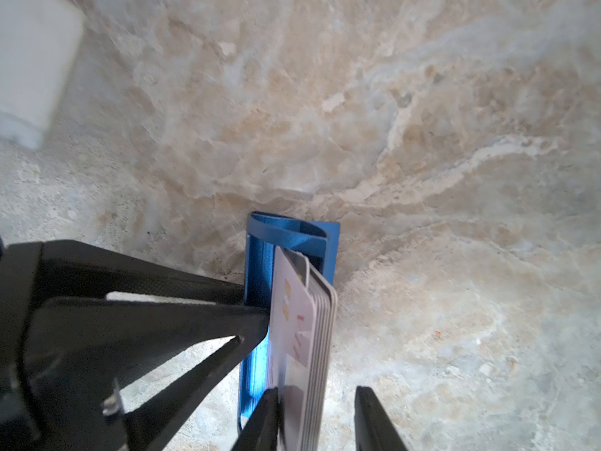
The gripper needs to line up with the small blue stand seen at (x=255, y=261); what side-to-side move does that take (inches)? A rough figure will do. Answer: 1 in to the left.
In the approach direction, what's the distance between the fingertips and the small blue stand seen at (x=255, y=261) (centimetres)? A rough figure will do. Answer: Roughly 5 cm.
